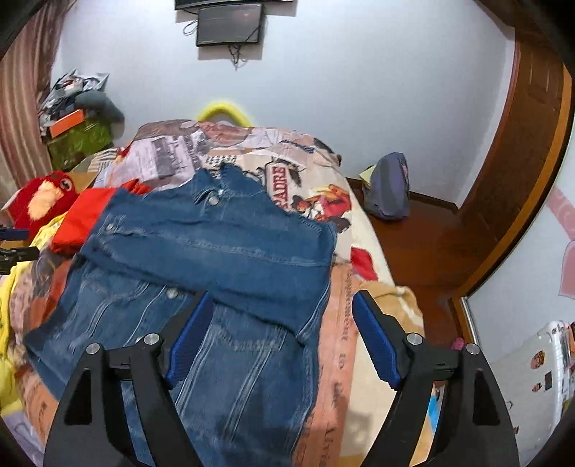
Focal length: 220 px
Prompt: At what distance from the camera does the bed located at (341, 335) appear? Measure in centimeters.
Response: 29 centimeters

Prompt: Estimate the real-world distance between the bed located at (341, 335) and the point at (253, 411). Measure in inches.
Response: 7 inches

